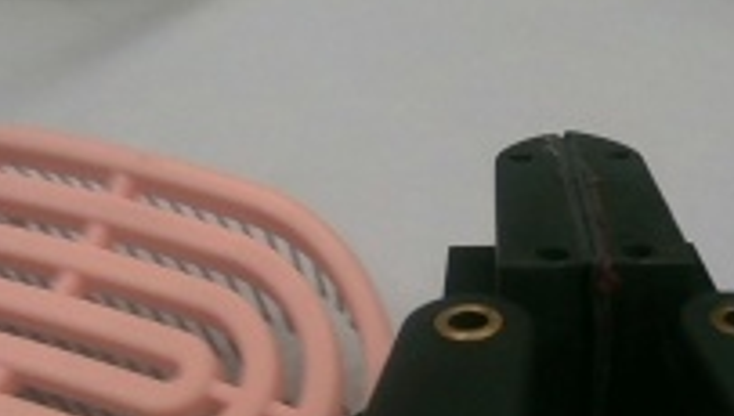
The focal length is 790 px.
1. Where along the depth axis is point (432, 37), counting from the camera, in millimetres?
Somewhere near 243 mm.
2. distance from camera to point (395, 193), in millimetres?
Close to 199 mm.
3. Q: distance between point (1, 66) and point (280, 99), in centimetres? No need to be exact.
8 cm or so.
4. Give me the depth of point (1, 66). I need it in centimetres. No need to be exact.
About 25 cm from the camera.
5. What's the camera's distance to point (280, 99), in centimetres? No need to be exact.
Close to 23 cm.
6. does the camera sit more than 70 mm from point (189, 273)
yes
